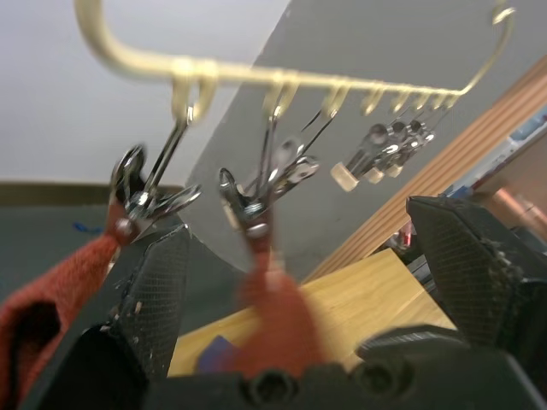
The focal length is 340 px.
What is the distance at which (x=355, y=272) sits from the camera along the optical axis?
52.9 cm

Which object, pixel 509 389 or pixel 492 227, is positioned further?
pixel 492 227

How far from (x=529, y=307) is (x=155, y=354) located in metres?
0.075

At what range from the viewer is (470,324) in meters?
0.076

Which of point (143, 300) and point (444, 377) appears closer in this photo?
point (444, 377)

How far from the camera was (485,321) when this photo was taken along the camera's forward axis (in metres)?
0.070

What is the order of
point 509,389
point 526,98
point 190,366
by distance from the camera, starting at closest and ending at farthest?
point 509,389 → point 190,366 → point 526,98

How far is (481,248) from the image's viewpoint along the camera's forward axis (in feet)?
0.232

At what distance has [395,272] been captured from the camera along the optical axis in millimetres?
606

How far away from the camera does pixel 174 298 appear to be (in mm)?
90

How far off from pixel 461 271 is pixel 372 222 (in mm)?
497

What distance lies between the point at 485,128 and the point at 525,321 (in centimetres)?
46.8

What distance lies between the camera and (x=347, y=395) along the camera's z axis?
0.052 metres

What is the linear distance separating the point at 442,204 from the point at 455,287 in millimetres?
22

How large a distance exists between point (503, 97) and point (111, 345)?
513 mm

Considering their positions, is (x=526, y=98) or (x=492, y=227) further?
(x=526, y=98)

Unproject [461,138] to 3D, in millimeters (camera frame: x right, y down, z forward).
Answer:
(254, -92, 464)

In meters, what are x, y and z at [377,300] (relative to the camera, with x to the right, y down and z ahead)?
(0.151, 0.141, 0.509)

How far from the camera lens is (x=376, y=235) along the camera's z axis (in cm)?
55.9

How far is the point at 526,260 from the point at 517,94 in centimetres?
46.3

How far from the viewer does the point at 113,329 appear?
0.201 feet

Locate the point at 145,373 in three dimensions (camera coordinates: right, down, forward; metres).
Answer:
(-0.027, 0.034, 0.069)

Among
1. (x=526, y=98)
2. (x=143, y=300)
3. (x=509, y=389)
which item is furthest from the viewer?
(x=526, y=98)
